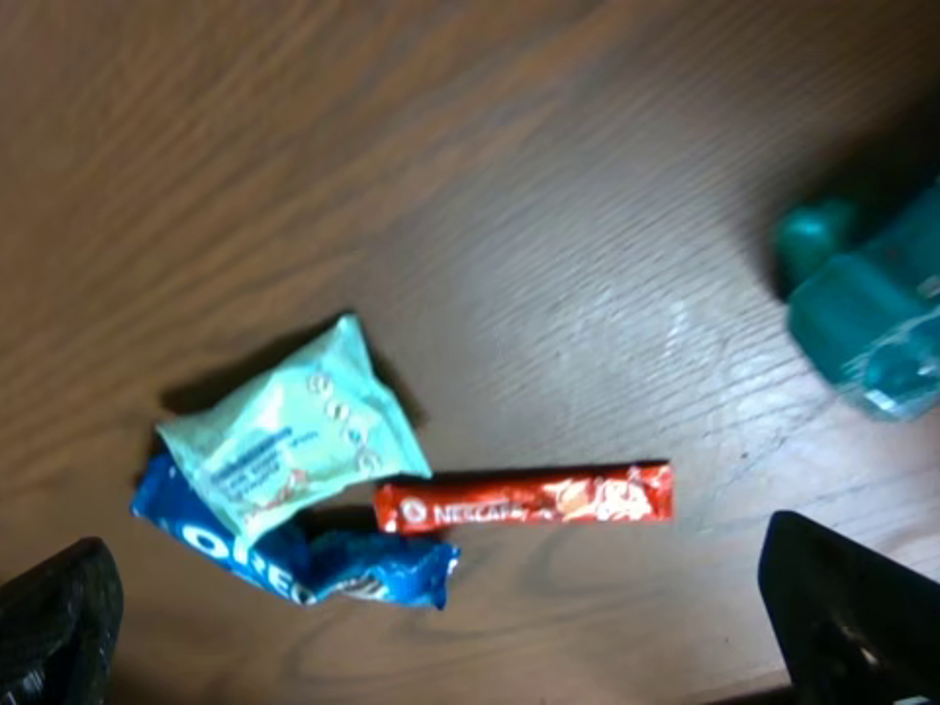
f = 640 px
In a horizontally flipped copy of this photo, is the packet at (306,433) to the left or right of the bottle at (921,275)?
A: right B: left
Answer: A
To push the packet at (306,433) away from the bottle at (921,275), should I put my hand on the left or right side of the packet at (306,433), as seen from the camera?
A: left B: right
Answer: B
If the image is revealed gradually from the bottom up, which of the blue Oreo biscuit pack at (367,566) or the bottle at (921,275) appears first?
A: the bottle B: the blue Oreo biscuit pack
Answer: B
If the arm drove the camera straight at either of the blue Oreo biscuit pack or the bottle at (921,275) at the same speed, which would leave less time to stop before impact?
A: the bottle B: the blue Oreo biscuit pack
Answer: A
